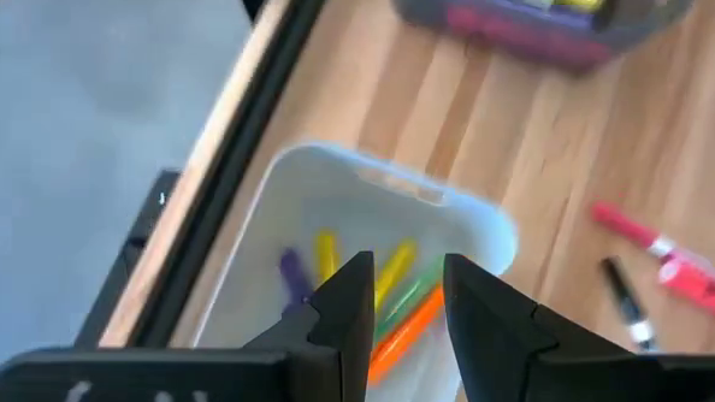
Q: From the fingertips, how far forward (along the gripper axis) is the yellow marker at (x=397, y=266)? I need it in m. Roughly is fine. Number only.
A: 0.14
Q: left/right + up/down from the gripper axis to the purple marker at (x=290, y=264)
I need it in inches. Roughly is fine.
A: 3 left, 3 down
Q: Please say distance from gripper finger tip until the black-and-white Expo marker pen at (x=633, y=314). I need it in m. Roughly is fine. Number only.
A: 0.24
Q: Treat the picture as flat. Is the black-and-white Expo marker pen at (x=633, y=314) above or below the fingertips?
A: below
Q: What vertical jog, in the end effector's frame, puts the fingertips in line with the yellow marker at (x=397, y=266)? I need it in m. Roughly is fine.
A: 0.07 down
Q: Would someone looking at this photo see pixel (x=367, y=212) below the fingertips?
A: no
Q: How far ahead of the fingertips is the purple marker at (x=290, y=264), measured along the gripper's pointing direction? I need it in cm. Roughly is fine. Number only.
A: 14
